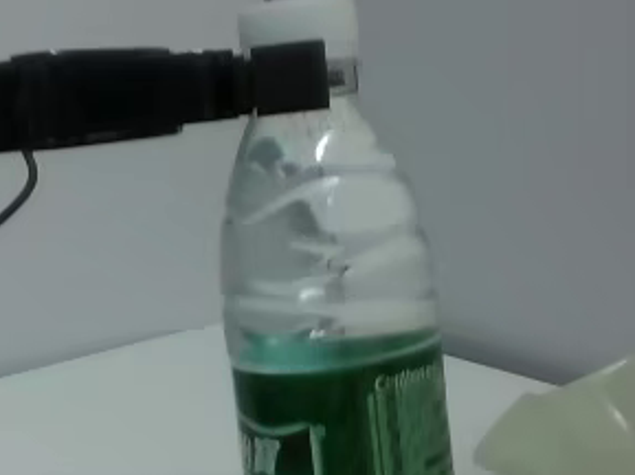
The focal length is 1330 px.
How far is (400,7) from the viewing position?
77.3 cm

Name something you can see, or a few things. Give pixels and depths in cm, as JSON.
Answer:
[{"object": "bottle", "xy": [341, 429], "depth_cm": 35.8}]

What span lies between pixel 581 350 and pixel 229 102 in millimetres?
388

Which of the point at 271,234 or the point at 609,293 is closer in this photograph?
the point at 271,234

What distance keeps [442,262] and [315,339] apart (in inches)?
17.17

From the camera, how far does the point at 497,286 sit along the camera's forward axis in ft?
2.444

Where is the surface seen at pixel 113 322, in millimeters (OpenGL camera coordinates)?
(-136, -56, -877)

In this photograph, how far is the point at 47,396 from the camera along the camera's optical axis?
783 mm

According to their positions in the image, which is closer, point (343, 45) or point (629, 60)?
point (343, 45)

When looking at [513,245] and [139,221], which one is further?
[139,221]

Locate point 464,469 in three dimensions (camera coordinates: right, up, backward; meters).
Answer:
(0.066, -0.105, -0.602)

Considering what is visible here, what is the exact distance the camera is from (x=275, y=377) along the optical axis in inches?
14.17

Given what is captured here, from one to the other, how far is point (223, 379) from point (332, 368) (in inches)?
17.01

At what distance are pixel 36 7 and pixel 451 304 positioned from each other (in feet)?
1.032

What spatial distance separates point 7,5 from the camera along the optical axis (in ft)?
2.683

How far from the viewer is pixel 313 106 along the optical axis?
35.5cm

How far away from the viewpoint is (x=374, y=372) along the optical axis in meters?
0.357

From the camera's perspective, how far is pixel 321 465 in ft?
1.185
